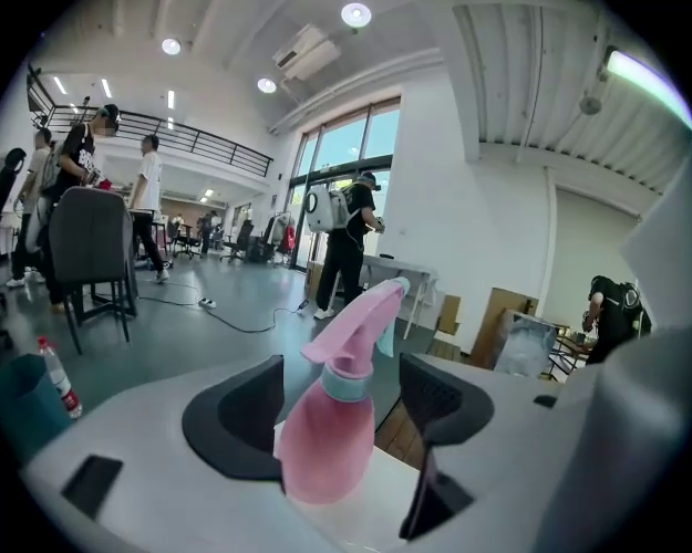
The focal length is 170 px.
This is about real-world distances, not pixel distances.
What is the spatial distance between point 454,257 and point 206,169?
19.890 ft

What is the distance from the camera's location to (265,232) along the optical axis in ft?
13.53

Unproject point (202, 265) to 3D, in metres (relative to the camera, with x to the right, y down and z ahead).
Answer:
(-2.793, -0.206, 2.638)

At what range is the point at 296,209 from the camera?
4380 mm

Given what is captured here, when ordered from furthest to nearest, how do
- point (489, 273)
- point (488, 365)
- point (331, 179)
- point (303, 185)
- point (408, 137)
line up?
point (303, 185) → point (331, 179) → point (408, 137) → point (489, 273) → point (488, 365)

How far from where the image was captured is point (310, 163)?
13.331ft

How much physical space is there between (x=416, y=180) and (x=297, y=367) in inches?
107.95

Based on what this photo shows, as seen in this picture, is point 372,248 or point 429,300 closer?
point 429,300

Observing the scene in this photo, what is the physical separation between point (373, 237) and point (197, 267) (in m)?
3.32

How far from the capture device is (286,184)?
4.49 metres

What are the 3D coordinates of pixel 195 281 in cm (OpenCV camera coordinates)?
(-202.1, 6.7, 178.5)

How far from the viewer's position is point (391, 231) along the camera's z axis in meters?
2.49

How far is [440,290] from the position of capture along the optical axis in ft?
6.81

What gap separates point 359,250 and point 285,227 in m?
3.06

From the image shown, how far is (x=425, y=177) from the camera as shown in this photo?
2129 mm

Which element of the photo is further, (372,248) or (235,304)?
(372,248)

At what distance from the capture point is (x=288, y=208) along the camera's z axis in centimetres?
464.0

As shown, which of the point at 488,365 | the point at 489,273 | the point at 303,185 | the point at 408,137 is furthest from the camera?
the point at 303,185

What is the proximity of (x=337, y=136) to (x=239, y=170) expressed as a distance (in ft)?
9.98

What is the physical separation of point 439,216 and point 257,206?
18.372 ft

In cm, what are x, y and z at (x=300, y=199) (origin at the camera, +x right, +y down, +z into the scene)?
(-124.9, -213.2, 428.2)

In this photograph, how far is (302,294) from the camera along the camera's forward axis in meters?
2.38
